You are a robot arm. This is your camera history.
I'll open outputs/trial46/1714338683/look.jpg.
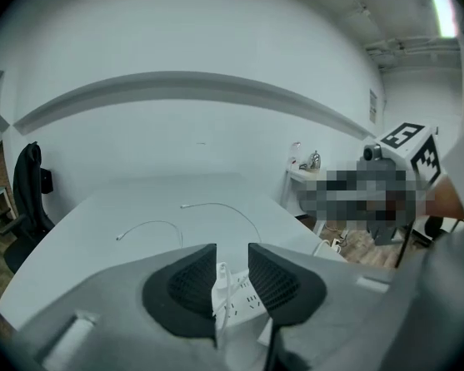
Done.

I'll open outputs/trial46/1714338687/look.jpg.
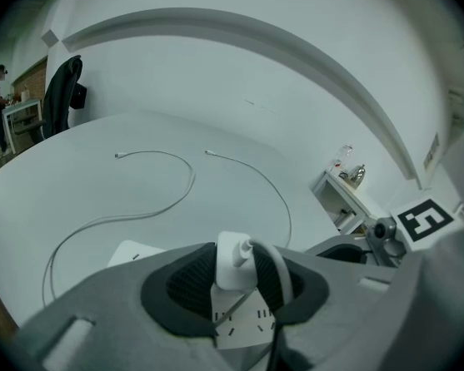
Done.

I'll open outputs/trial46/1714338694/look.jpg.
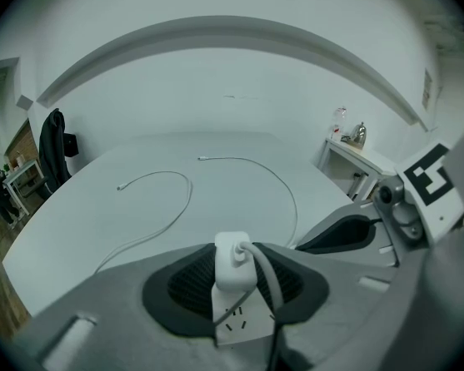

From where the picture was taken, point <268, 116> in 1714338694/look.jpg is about 84.3 cm away.
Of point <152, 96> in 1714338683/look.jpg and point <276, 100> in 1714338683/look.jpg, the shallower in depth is point <152, 96> in 1714338683/look.jpg.
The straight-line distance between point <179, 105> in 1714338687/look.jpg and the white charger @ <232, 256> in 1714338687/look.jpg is 105.0 cm.
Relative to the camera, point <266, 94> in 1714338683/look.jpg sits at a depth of 95.4 cm.
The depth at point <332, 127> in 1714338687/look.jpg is 80.1 cm.
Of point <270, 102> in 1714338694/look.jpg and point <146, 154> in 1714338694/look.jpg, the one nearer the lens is point <146, 154> in 1714338694/look.jpg.
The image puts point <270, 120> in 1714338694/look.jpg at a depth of 86.3 cm.
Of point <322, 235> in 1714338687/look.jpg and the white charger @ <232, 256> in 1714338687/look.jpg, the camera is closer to the white charger @ <232, 256> in 1714338687/look.jpg.
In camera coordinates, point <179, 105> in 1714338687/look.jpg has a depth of 80.9 cm.
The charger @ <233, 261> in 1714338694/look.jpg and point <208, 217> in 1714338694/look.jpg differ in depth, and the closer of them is the charger @ <233, 261> in 1714338694/look.jpg.
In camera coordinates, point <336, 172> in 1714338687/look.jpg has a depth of 95.1 cm.
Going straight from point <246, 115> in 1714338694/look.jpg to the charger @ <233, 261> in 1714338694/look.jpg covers 94.7 cm.
